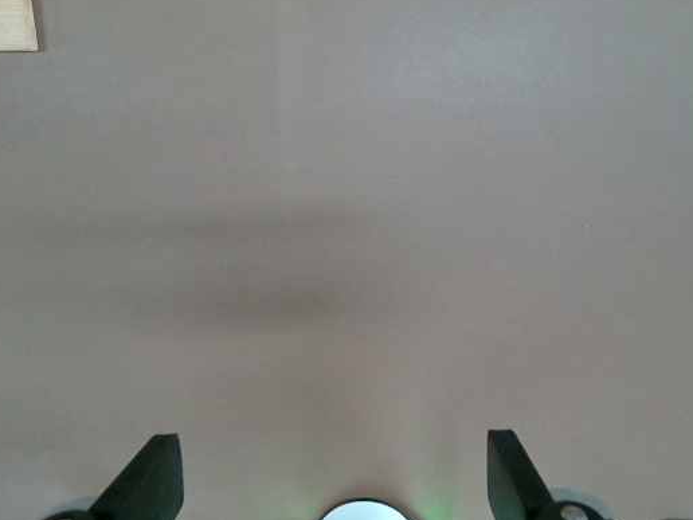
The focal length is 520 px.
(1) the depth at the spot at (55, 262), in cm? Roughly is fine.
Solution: 67 cm
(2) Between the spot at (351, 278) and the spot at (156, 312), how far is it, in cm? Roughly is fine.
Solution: 26 cm
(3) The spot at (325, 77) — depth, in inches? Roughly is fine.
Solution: 23 in
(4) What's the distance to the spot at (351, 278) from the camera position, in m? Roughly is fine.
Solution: 0.65 m
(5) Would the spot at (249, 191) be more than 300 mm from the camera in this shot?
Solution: yes
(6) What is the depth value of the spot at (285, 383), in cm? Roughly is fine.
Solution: 70 cm
